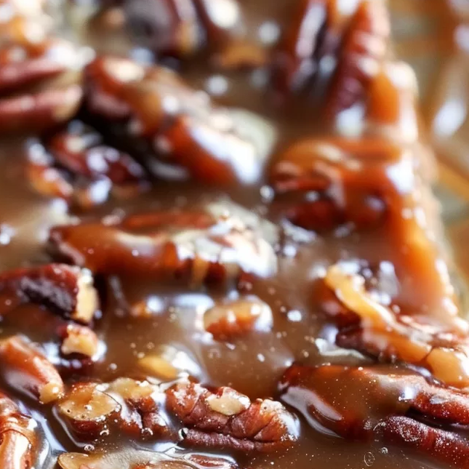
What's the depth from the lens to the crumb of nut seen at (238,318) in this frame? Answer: 0.243 metres.
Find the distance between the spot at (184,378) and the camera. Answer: 0.235 metres.
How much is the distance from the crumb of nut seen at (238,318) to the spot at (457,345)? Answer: 0.034 metres.
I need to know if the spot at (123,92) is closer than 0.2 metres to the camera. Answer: No.
